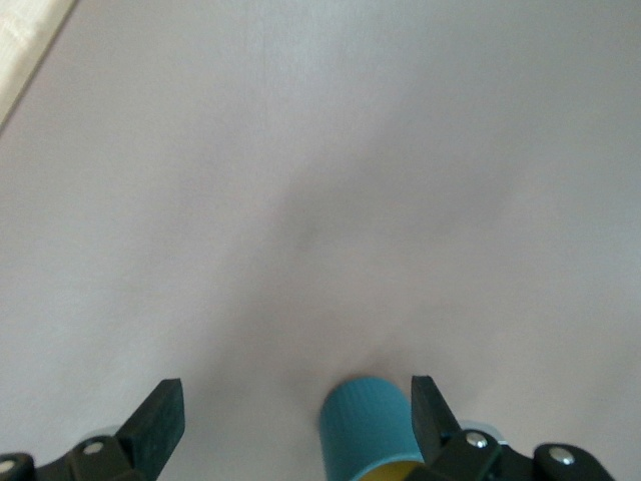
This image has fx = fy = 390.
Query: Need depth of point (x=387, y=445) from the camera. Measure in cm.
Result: Close to 21.4 cm.
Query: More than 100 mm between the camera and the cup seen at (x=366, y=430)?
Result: Yes.
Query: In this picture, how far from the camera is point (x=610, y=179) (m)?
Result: Looks like 0.313 m.
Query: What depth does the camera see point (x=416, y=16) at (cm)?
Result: Roughly 27.9 cm.
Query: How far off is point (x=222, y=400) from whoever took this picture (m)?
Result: It's 0.302 m away.
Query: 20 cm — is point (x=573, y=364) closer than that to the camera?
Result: No.
